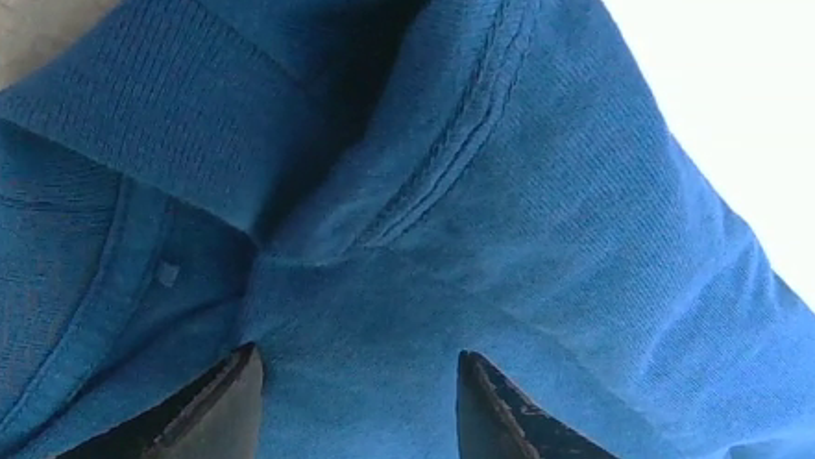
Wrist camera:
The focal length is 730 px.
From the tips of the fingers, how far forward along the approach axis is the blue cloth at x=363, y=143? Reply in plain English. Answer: Looking down the gripper's axis, the fingertips are behind the blue cloth at x=363, y=143 by 0.010 metres.
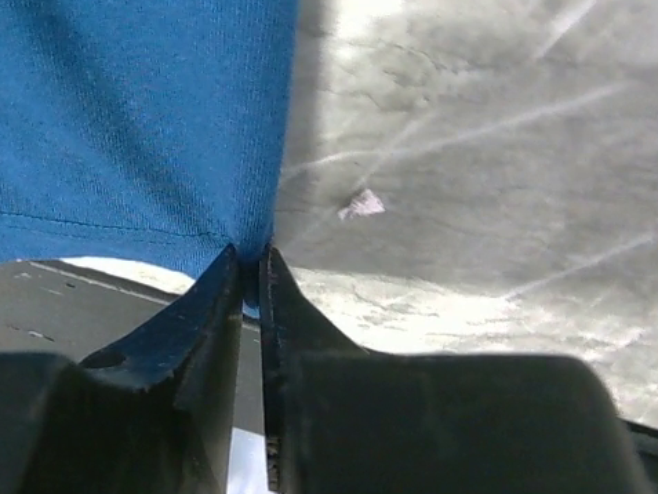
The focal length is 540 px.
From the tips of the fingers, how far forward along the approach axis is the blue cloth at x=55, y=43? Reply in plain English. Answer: Looking down the gripper's axis, the fingertips are behind the blue cloth at x=55, y=43 by 0.011 metres.
